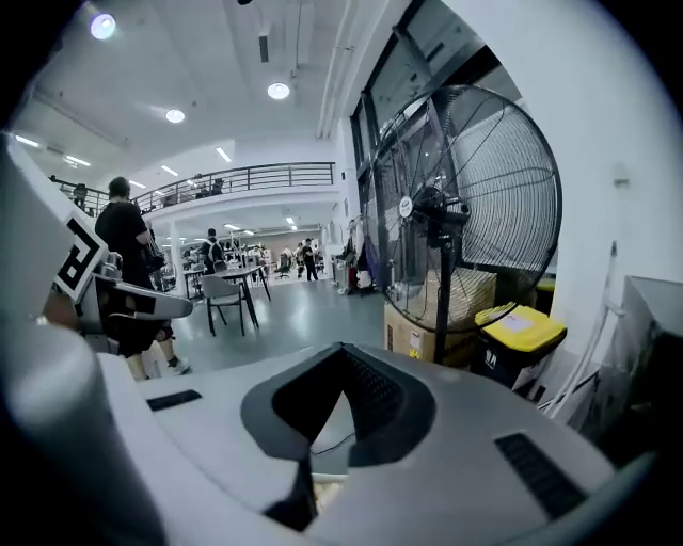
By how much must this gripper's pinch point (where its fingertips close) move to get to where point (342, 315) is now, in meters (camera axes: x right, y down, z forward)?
(0.029, 0.641, 2.109)

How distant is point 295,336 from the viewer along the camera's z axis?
1.700m

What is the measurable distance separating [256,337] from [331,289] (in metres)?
2.167

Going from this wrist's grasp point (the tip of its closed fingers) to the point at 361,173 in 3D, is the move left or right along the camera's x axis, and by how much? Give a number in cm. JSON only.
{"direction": "right", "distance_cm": 49.6}

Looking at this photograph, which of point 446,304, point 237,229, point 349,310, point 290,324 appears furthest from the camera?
point 237,229

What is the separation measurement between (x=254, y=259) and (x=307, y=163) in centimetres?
369.0

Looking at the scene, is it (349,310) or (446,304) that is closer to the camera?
(446,304)

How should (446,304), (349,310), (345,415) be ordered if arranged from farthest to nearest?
(349,310) → (345,415) → (446,304)

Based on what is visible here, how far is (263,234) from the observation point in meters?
5.679

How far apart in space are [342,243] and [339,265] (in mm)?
1880

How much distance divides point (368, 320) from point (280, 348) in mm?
1105

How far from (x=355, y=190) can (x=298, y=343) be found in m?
3.639

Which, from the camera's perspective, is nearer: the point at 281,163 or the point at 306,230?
the point at 281,163

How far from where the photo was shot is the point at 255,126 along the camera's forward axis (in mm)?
3639

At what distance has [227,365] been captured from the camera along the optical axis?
1.147m

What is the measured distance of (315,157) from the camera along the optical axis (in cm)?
457.3

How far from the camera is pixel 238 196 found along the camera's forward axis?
4.047m

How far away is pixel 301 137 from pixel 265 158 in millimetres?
1399

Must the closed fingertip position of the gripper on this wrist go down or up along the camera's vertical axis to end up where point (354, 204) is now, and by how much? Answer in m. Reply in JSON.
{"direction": "up", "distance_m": 1.603}

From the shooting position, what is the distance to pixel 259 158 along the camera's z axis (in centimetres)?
422.8

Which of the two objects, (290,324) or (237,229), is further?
(237,229)

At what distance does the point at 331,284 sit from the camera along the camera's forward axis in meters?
4.223

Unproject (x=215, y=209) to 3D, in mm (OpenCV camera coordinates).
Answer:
(-3815, -1727, 4005)

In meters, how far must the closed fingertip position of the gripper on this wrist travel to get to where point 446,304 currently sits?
0.587

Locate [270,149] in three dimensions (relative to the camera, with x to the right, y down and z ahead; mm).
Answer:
(-2246, -3747, 4252)

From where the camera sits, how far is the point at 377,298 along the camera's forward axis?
9.180 ft

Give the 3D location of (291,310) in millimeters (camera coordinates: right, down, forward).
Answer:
(-792, 728, 2501)
